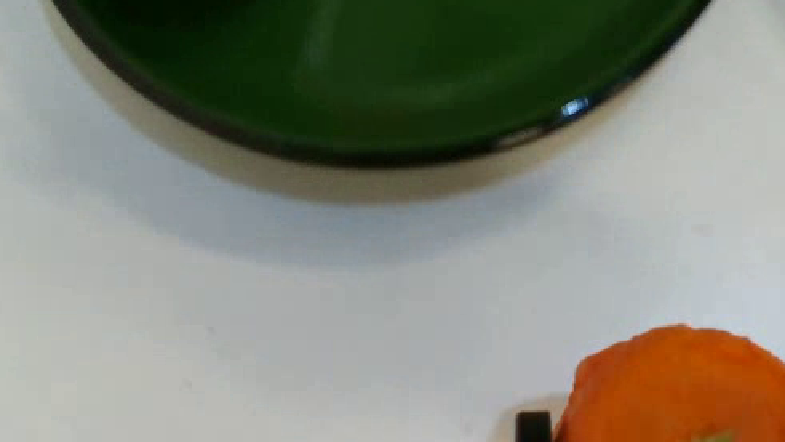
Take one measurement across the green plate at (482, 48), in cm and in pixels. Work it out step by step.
Real span ≈ 16.7 cm
Edge pixels: (77, 35), (681, 35)
Span in pixels = 681 - 77 = 604 px
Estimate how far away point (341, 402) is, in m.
0.280
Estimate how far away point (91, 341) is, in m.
0.284
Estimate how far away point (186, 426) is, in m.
0.279
